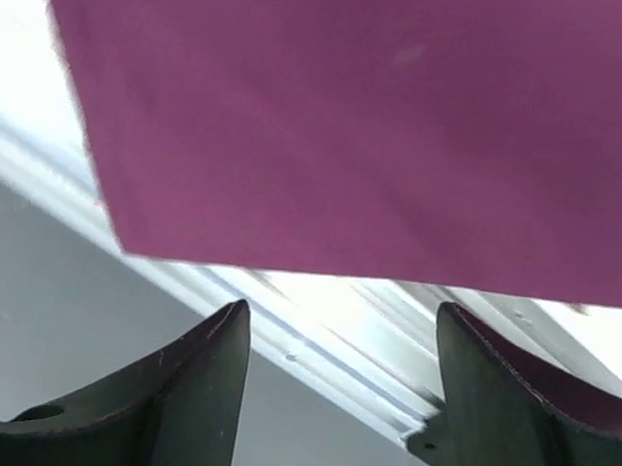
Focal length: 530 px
far object the spot at (x=6, y=301) vs the spot at (x=521, y=134) ... spot at (x=6, y=301)
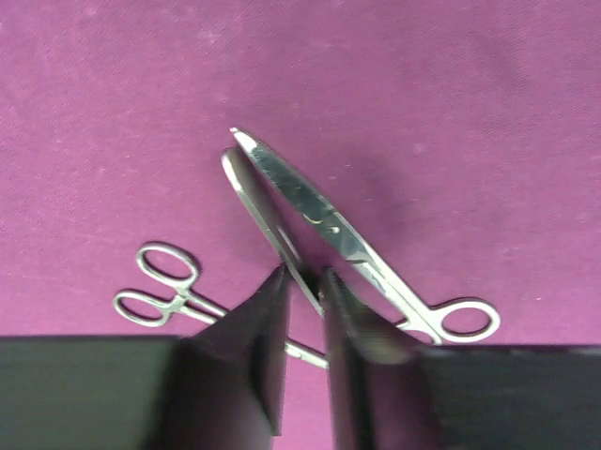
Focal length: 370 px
far object the spot at (x=406, y=104) vs the spot at (x=4, y=288) ... spot at (x=4, y=288)
